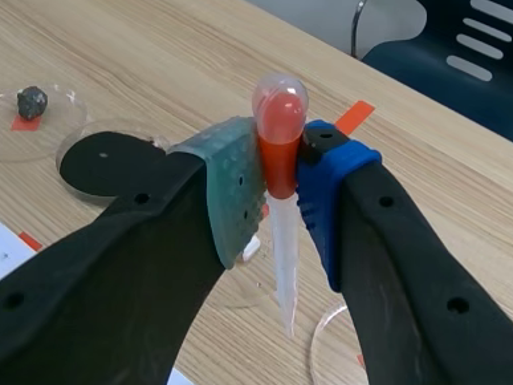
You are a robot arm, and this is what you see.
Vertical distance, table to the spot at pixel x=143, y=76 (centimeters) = 0.0
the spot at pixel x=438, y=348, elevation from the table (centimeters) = 28.8
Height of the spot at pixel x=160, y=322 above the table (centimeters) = 25.5
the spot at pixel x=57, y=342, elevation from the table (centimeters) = 27.5
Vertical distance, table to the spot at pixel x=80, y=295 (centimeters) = 27.5
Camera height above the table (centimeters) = 34.2
